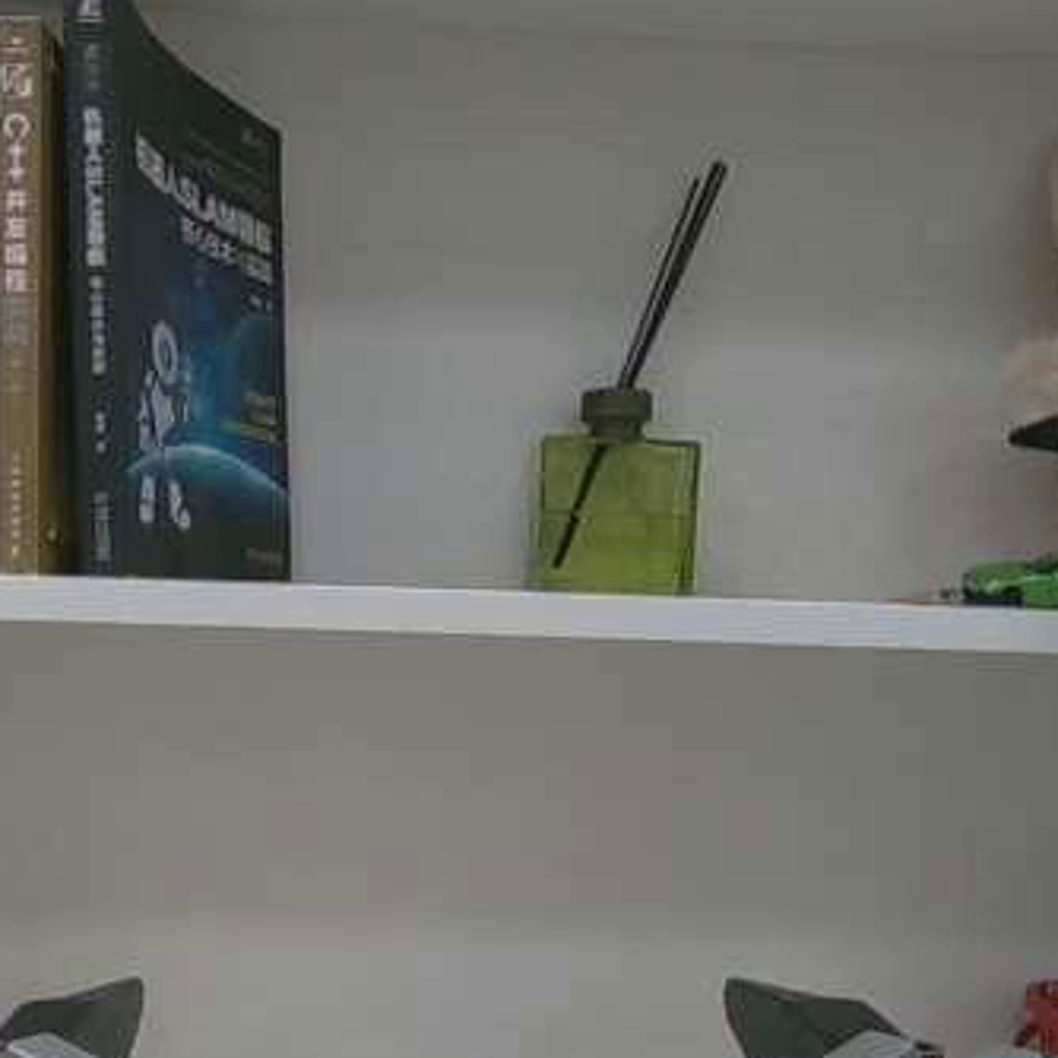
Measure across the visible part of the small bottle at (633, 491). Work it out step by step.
True size ≈ 9.0 cm
Edge pixels: (539, 486), (697, 495)
Apparent size = √((697 − 539)² + (495 − 486)²) = 158 px
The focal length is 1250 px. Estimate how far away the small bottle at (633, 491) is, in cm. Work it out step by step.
Depth = focal length × true size ÷ apparent size = 1250 × 9.0 ÷ 158 = 71.2 cm
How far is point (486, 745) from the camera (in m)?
0.756
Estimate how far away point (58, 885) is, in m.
0.758
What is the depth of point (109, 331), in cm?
54.3
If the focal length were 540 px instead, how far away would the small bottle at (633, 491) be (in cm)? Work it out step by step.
Depth = focal length × true size ÷ apparent size = 540 × 9.0 ÷ 158 = 30.8 cm
